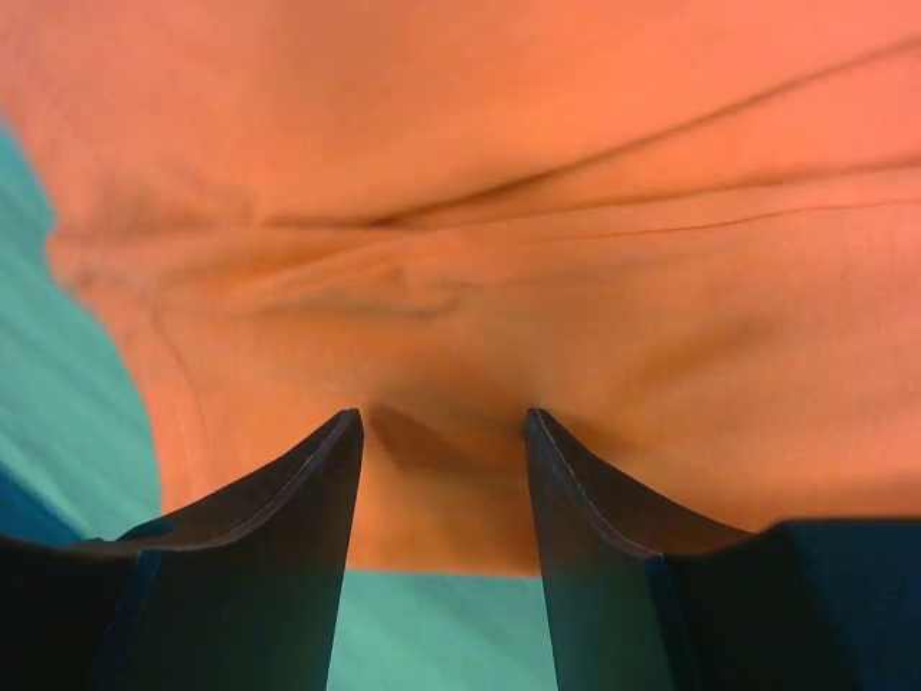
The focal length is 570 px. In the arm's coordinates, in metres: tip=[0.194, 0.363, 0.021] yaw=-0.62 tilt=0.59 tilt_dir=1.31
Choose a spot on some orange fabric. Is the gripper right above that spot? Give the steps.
Orange fabric: at (442, 216)
Where the gripper would land: (447, 414)
Error right in the picture ≈ -0.001 m
Error up in the picture ≈ 0.052 m
Picture right, in the arm's axes = (cos(yaw), sin(yaw)) = (cos(-0.62), sin(-0.62)) = (0.814, -0.581)
Picture up, in the arm's axes = (-sin(yaw), cos(yaw)) = (0.581, 0.814)
Move = error right × picture right + error up × picture up = -0.001 × (0.814, -0.581) + 0.052 × (0.581, 0.814) = (0.029, 0.043) m
Target = tip + move = (0.194, 0.363) + (0.029, 0.043) = (0.223, 0.406) m
Length of the move = √(0.029² + 0.043²) = 0.052 m
Lined up (within 0.02 m)? 0.052 ≥ 0.02, so no
